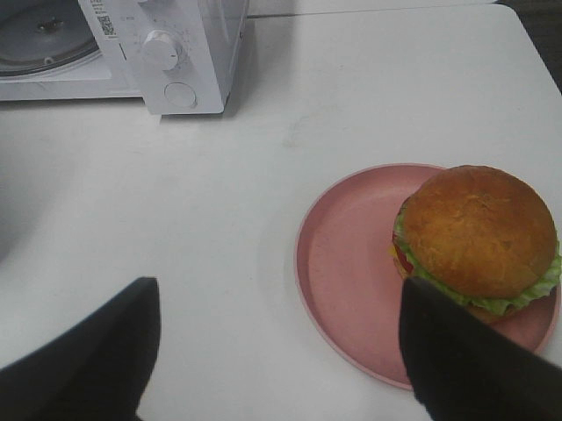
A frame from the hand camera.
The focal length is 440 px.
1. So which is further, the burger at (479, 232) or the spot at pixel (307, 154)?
The spot at pixel (307, 154) sits farther back.
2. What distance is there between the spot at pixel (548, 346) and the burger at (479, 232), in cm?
It's about 12.4 centimetres.
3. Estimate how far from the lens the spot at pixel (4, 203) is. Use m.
Roughly 0.485 metres.
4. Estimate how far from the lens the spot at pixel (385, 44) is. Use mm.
Around 618 millimetres.
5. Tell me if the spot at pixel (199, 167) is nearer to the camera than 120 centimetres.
Yep
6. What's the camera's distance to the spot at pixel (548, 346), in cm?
It's roughly 33.8 centimetres from the lens.
